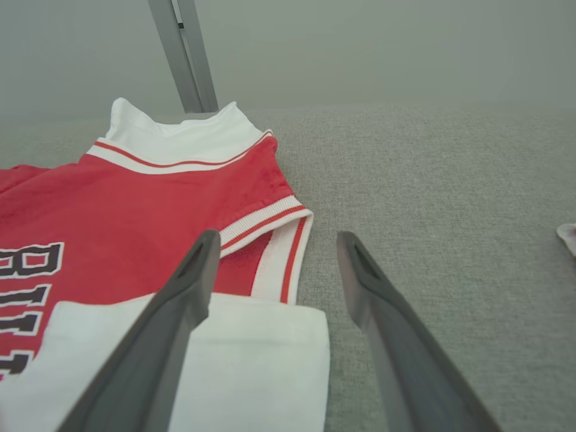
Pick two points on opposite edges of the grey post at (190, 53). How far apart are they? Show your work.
Actual size ≈ 7.8 cm
Endpoints: (167, 59), (205, 50)
Size in the image = √((205 - 167)² + (59 - 50)²) = 39 px
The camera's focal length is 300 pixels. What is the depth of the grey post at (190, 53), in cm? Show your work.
Distance from the camera = focal length · actual size / size in the image = 300 · 7.8 / 39 = 60.0 cm
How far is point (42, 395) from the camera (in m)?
0.121
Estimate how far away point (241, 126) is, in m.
0.259
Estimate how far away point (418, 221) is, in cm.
17.4
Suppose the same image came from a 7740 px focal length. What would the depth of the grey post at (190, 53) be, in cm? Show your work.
Distance from the camera = focal length · actual size / size in the image = 7740 · 7.8 / 39 = 1548.0 cm
